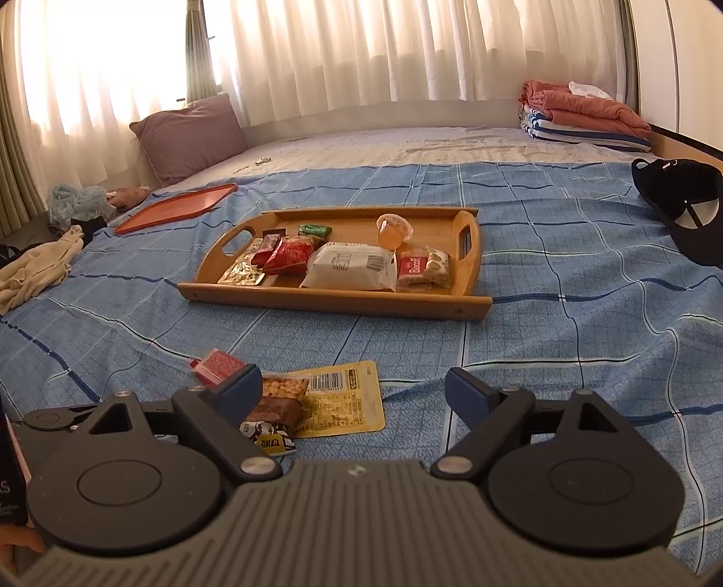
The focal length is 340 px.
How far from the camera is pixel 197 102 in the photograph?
1411mm

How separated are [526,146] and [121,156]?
1664 millimetres

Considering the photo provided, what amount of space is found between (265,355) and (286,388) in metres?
0.07

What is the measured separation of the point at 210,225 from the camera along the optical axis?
63.5cm

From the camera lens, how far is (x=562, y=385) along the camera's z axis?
0.722ft

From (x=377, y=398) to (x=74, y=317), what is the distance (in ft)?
1.70

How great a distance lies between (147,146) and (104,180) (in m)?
0.27

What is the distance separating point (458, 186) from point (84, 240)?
1038 mm

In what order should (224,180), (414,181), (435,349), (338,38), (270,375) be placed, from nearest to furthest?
(270,375)
(435,349)
(414,181)
(224,180)
(338,38)

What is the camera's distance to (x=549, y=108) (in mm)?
1010

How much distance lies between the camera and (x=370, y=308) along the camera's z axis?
1.094 feet

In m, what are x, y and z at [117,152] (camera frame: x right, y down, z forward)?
(-1.078, -0.608, 1.133)

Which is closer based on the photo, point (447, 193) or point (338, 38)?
point (447, 193)

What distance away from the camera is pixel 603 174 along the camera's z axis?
2.129 feet

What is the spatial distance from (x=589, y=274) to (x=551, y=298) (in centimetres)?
7.3

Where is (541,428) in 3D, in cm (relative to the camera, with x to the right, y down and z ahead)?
(5.1, 3.9, 7.8)

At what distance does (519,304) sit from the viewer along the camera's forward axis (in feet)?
1.03

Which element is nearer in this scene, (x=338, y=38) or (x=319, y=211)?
(x=319, y=211)

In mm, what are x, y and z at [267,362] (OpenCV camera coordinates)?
(-83, 67, 294)

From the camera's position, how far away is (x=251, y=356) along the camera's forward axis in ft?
0.99

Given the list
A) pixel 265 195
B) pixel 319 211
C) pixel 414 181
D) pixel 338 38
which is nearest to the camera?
pixel 319 211

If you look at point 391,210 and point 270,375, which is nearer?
point 270,375

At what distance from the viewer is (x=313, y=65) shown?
4.826ft
